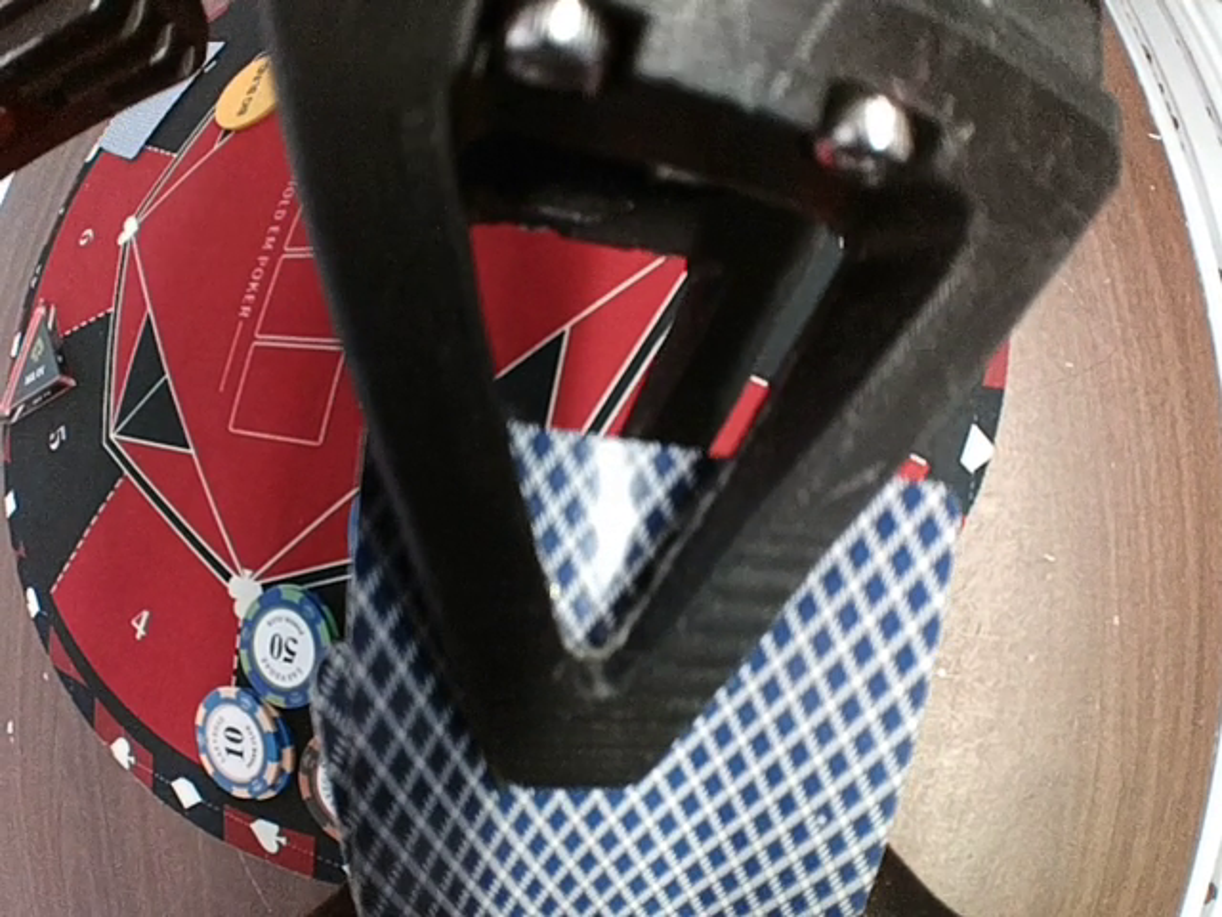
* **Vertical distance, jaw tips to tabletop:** 84 millimeters
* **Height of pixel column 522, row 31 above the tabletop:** 159 millimeters
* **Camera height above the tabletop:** 184 millimeters
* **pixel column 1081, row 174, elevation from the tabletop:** 149 millimeters
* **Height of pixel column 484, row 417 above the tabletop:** 145 millimeters
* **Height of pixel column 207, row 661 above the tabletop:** 0 millimeters
